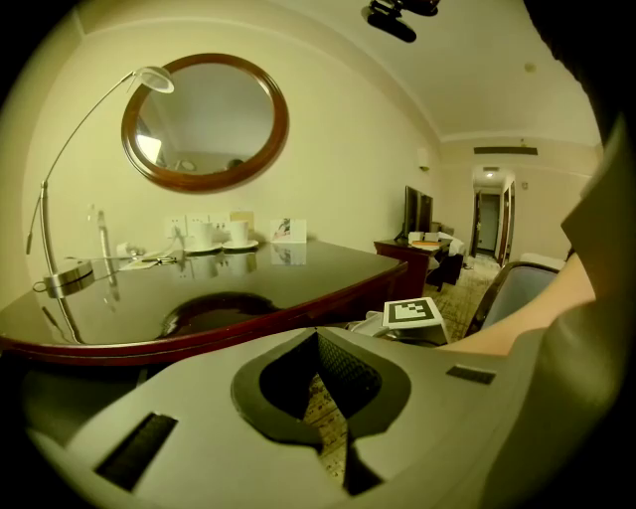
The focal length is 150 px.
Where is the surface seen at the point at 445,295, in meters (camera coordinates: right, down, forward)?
(1.583, 0.530, 1.444)

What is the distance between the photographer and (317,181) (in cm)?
81.1

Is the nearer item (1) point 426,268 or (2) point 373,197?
(1) point 426,268

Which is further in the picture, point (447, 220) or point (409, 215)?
point (447, 220)

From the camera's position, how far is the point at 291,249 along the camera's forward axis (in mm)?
558

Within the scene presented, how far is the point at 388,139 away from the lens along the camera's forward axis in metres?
1.12

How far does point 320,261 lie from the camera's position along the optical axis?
407mm

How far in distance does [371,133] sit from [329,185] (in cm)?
68.2

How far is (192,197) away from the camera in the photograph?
0.50 meters

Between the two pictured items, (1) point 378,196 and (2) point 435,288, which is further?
(2) point 435,288

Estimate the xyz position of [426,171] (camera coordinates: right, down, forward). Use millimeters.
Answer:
(1604, -1156, 1710)

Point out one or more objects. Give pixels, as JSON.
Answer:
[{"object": "lamp", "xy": [60, 278]}, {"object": "round mirror", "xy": [203, 122]}]

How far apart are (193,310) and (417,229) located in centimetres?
163.6

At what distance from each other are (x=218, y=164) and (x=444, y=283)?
2719 millimetres

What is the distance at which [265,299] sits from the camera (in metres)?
0.21

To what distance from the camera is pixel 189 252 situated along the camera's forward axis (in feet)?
1.50

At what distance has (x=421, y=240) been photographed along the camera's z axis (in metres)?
1.01

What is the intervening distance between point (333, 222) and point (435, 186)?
92.78 inches
